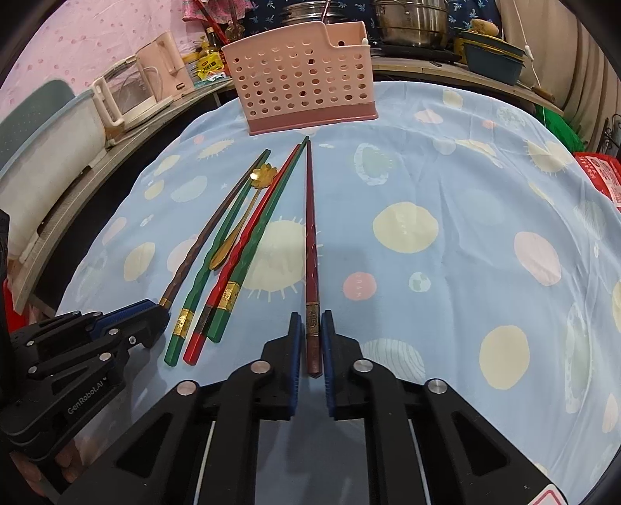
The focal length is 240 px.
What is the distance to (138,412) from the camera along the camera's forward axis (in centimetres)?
10.4

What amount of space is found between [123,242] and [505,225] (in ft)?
1.23

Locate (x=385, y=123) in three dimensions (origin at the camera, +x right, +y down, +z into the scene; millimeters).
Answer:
(92, -174, 259)

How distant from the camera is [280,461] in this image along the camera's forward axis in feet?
0.28

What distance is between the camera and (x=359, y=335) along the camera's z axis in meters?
0.12

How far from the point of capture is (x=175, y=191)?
0.828 ft

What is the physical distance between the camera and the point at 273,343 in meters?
0.10

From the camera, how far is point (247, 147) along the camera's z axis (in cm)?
27.7

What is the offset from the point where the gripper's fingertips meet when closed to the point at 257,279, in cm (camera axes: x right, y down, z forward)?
(-3.6, -2.5, 2.4)

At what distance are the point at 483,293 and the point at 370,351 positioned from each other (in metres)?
0.08

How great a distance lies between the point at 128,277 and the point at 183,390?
7.29 inches

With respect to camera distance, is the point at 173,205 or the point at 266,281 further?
the point at 173,205

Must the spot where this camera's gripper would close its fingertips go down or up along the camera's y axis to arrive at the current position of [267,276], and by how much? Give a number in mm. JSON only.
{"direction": "up", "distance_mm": 27}

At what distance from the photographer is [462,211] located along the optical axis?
0.503 ft

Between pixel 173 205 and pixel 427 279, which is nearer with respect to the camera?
pixel 427 279

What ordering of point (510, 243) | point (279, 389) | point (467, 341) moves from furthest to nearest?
point (510, 243)
point (467, 341)
point (279, 389)

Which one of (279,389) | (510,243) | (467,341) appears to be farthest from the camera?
(510,243)

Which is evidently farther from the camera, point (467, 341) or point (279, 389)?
point (467, 341)

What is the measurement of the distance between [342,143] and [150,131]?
0.42 meters

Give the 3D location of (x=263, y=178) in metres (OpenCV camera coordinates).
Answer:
(-0.045, -0.077, 0.212)

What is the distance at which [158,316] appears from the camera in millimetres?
136

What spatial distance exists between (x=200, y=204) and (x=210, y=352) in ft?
0.51

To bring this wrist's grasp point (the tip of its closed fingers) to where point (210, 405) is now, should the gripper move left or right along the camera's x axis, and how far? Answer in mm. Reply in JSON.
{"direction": "left", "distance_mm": 34}

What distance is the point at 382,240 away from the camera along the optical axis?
15.3 centimetres

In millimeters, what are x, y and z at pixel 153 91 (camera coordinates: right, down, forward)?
(-480, -514, 467)

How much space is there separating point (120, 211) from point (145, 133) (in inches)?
8.41

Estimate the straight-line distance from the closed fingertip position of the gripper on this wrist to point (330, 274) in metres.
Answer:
0.03
